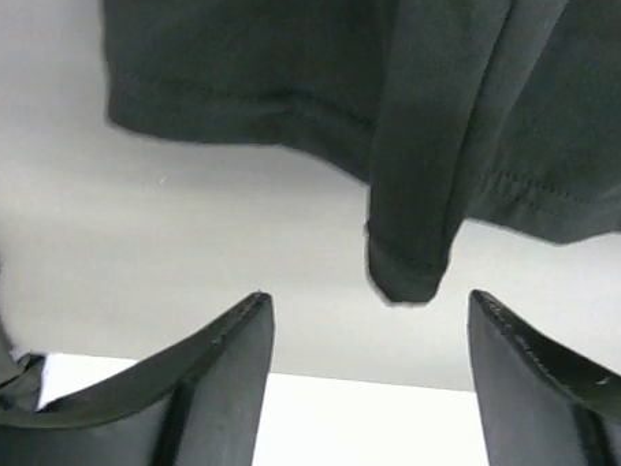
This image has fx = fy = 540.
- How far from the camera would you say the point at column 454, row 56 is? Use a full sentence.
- From the lens, the point at column 454, row 56 is about 91 mm away.
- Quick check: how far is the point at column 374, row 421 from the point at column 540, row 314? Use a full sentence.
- A straight line from the point at column 374, row 421 to the point at column 540, row 314 would be 182 mm long.
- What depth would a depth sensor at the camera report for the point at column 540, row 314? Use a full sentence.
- The scene depth at the point at column 540, row 314 is 239 mm.
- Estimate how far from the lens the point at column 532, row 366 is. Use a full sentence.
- The distance from the camera to the point at column 532, row 366 is 88 mm.
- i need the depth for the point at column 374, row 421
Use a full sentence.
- The camera's distance to the point at column 374, row 421 comes out to 380 mm.
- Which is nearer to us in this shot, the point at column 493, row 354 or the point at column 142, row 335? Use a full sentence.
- Comparing how far the point at column 493, row 354 and the point at column 142, row 335 are from the camera, the nearer is the point at column 493, row 354.
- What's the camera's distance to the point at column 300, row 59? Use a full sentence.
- Seen from the camera, the point at column 300, row 59 lies at a depth of 136 mm.
